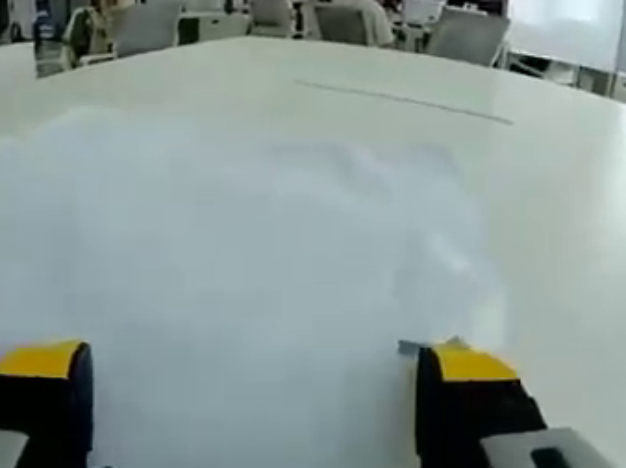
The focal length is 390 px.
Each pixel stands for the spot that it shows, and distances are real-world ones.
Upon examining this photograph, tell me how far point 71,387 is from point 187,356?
50 mm

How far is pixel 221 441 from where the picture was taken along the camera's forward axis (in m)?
0.098

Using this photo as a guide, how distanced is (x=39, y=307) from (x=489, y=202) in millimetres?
253

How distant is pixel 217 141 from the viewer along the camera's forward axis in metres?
0.296

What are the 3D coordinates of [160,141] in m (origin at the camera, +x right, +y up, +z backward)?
(-0.121, 0.073, -0.289)

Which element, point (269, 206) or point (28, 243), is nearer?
point (28, 243)

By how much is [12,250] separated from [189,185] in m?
0.113

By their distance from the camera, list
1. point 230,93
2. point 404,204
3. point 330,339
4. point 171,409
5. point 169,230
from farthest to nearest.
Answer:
point 230,93, point 404,204, point 169,230, point 330,339, point 171,409

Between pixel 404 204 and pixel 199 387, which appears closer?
pixel 199 387

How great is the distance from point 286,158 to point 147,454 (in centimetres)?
22.1

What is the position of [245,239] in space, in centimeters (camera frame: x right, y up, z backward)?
(-3.2, -0.3, -18.4)

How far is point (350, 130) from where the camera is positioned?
1.114 feet

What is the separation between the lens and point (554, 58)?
5.066 ft

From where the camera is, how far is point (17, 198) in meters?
0.192

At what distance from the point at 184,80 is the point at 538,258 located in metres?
0.495

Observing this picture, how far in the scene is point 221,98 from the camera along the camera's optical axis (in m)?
0.415

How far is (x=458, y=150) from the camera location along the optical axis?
0.316 m

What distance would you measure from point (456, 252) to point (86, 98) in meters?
0.454

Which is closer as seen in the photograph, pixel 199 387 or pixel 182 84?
pixel 199 387

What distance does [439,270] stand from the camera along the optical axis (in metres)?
0.172

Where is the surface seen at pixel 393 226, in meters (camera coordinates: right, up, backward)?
(0.043, 0.003, -0.204)

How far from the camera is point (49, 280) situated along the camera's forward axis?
14.0 cm

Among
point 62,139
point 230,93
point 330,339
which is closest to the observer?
point 330,339
